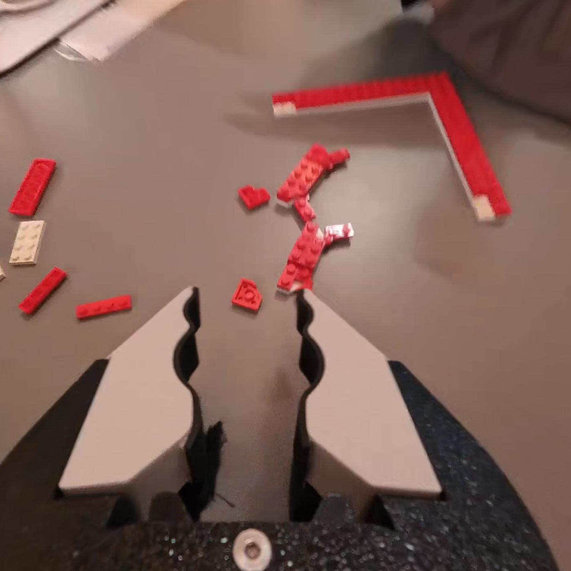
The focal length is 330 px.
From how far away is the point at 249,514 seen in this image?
13.7 cm

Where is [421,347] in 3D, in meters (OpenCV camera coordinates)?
(0.070, 0.035, 0.180)

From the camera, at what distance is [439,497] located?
0.199 feet

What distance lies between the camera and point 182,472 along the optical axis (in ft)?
0.206

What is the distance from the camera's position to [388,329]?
18.4 centimetres

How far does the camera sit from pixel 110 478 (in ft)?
0.181

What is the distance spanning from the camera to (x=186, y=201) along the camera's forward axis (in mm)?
223

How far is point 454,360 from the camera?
17.7cm

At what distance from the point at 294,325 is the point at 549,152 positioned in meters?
0.240

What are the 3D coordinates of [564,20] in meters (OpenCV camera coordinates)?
(0.161, -0.153, 0.237)

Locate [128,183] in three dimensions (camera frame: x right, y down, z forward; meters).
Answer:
(-0.113, -0.070, 0.229)

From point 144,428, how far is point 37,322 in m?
0.161

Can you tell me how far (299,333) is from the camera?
0.104 metres

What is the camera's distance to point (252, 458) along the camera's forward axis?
148mm

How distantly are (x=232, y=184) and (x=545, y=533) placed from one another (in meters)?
0.245
